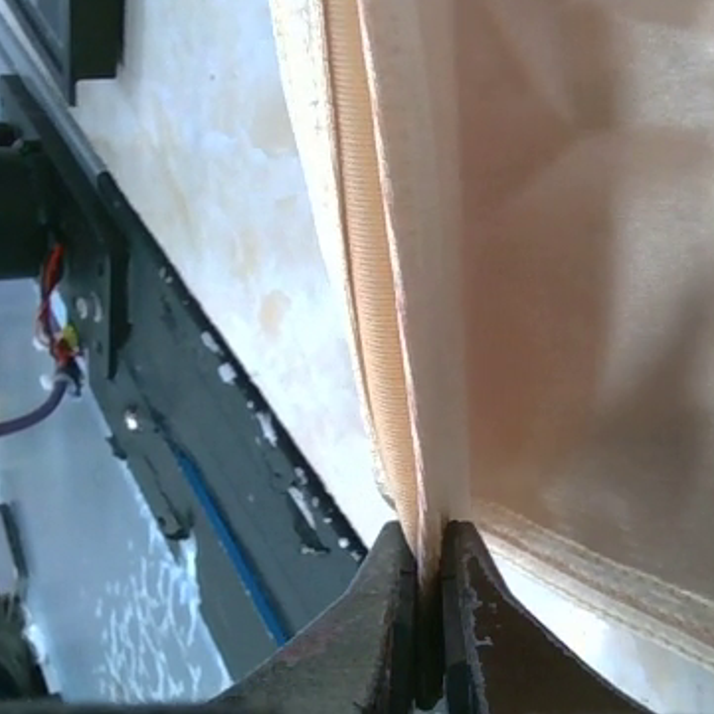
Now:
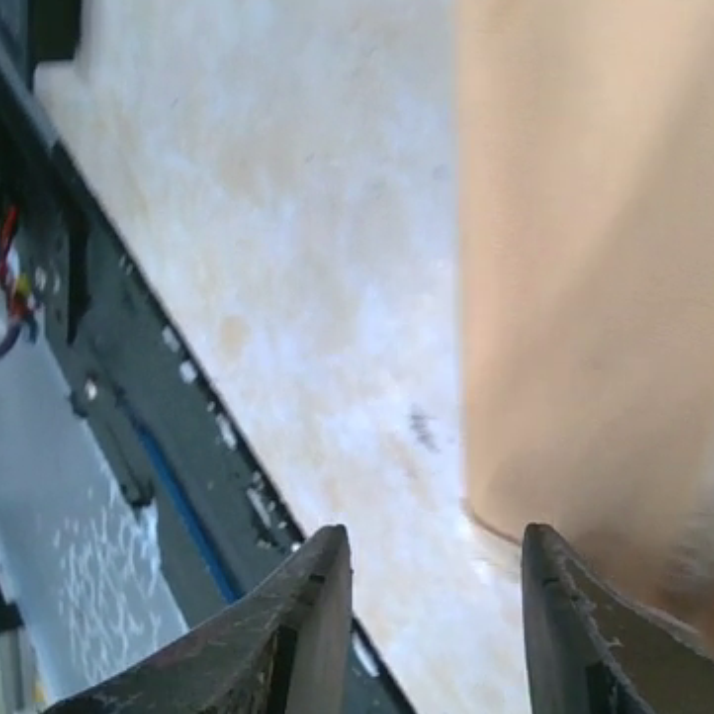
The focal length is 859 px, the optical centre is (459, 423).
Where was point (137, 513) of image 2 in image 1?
[176, 550]
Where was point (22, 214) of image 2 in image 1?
[66, 252]
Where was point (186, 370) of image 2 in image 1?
[226, 372]
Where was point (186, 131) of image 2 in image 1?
[224, 103]
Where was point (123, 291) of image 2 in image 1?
[163, 305]
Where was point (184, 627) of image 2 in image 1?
[224, 672]
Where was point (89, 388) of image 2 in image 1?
[129, 421]
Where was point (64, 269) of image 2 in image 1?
[105, 296]
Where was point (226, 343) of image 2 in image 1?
[266, 325]
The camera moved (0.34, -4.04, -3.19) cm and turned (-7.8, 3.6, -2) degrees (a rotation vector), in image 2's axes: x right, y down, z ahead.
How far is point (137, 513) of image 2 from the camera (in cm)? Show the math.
Match in image 1: (176, 550)
Lens distortion: small
Without the rotation = (176, 550) rotated by (7.8, -3.6, 2) degrees = (116, 423)
Shift in y = 423 - 513 = -90 px
Pixels from centre = 423 - 423 = 0 px
Depth = (focal length * move down - pixels from centre * move ahead) / shift = (859 * (-4.04) - 0 * (-3.19)) / (-90) = (-3470.36 - 0) / (-90) = -3470.36 / (-90) = 38.6 cm
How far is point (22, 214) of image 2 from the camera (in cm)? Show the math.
Match in image 1: (66, 252)
Lens distortion: small
Without the rotation = (66, 252) rotated by (7.8, -3.6, 2) degrees = (-10, 103)
Shift in y = 103 - 214 = -111 px
Pixels from centre = 103 - 423 = -320 px
Depth = (focal length * move down - pixels from centre * move ahead) / shift = (859 * (-4.04) - (-320) * (-3.19)) / (-111) = (-3470.36 - 1020.8) / (-111) = -4491.16 / (-111) = 40.5 cm
